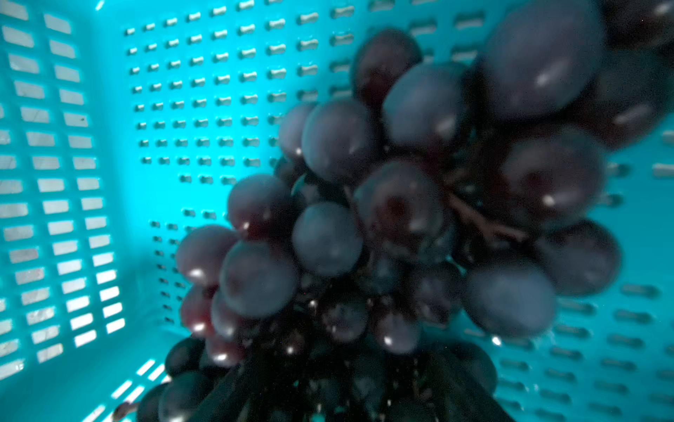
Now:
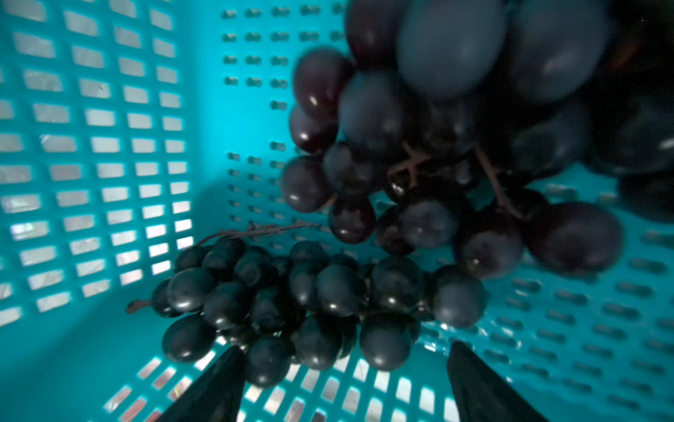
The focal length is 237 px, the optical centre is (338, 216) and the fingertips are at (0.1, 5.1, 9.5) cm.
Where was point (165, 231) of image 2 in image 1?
[88, 302]
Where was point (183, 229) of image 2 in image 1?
[110, 297]
